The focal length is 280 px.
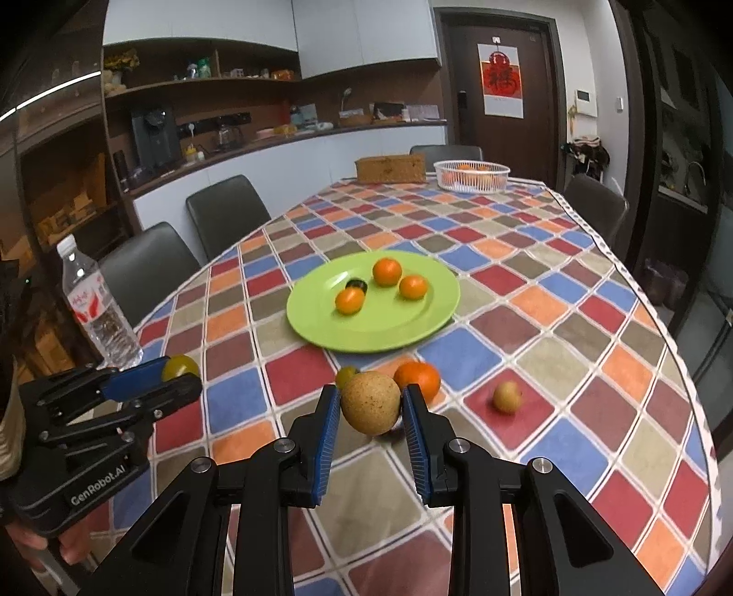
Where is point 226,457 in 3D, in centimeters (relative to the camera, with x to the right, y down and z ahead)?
(-13.1, 12.8, 20.8)

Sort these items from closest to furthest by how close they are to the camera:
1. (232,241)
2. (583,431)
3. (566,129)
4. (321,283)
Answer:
(583,431) → (321,283) → (232,241) → (566,129)

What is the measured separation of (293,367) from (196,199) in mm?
1027

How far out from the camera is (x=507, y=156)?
189.4 centimetres

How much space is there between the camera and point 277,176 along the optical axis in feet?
4.667

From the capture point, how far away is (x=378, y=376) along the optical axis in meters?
0.123

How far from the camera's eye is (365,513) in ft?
0.549

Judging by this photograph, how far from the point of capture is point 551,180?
1838mm

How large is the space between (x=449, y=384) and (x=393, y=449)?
0.270 feet

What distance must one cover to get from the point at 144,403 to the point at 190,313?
37.1 centimetres

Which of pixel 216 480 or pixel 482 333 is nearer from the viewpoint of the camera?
pixel 216 480

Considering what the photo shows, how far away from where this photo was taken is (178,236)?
789 millimetres

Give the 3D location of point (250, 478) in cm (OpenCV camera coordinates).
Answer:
(-3.2, 4.3, 6.1)

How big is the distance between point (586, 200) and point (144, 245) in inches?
53.58

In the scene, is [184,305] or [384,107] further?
[384,107]

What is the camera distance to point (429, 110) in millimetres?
1684

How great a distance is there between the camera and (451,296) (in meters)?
0.330

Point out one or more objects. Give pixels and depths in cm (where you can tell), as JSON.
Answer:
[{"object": "pale fruit", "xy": [507, 396], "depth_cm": 20.8}, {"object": "tan speckled fruit", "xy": [370, 403], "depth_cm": 11.5}, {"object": "water bottle", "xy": [98, 311]}]
